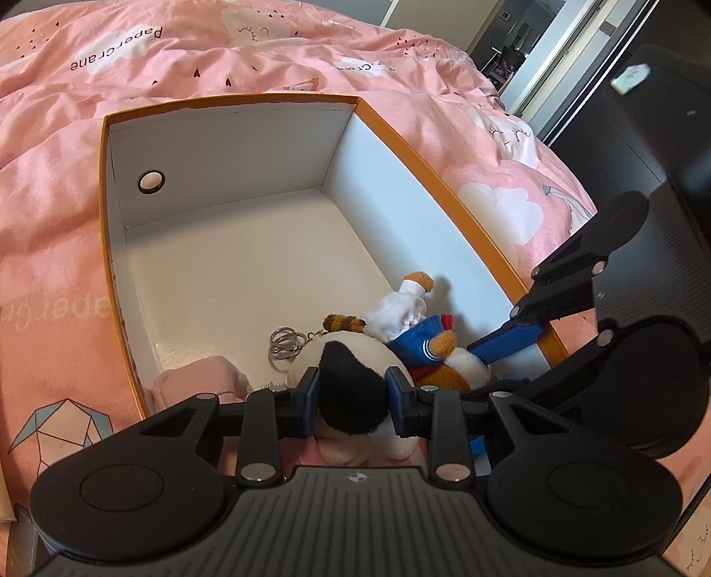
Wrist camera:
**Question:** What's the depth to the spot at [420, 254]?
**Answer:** 266 mm

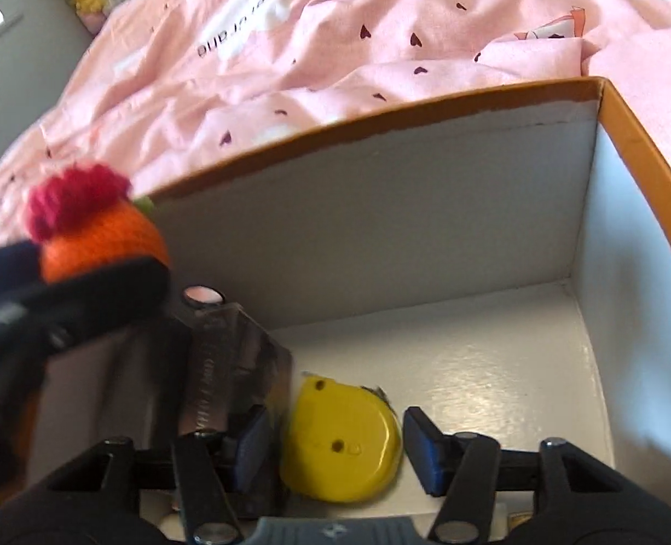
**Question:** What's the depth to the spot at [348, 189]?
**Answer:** 145 mm

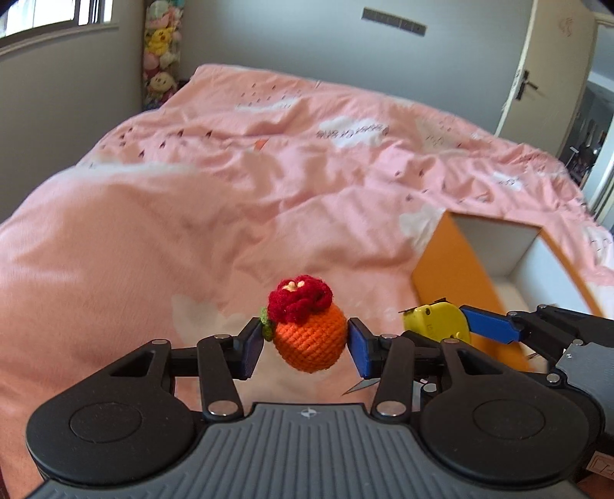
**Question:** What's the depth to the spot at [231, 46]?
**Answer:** 1478 mm

